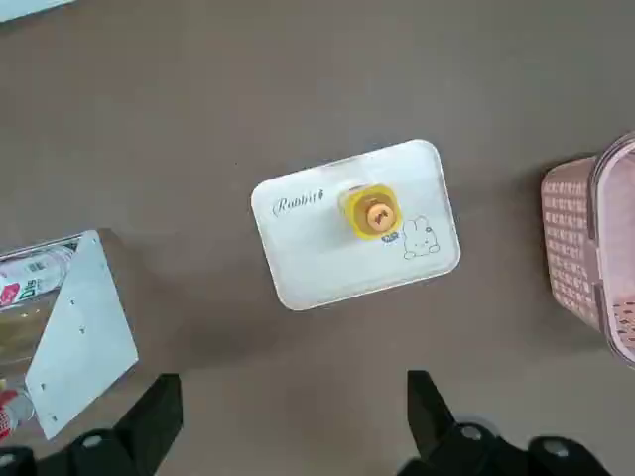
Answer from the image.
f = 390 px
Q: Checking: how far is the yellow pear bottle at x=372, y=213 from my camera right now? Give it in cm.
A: approximately 41.0 centimetres
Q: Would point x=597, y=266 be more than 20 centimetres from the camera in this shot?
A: yes
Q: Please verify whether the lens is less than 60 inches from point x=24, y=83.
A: yes
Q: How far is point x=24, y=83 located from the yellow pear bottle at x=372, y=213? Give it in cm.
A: approximately 60.7 centimetres
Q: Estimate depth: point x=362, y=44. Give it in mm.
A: approximately 587 millimetres
